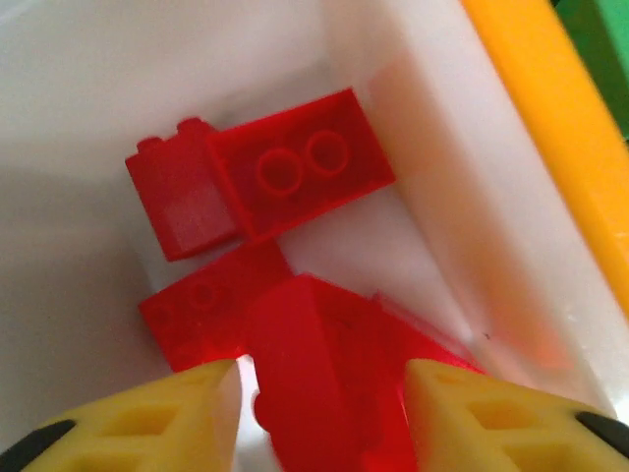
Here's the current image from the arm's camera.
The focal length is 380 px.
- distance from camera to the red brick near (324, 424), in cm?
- 8.1 centimetres from the camera.
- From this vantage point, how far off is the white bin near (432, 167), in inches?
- That's 3.4 inches.
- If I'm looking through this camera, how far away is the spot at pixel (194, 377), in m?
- I'd estimate 0.081 metres.
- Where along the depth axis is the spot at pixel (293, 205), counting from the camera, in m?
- 0.121 metres, roughly.
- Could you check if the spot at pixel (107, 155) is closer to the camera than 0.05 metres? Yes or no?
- no
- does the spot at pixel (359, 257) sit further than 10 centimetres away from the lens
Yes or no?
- yes
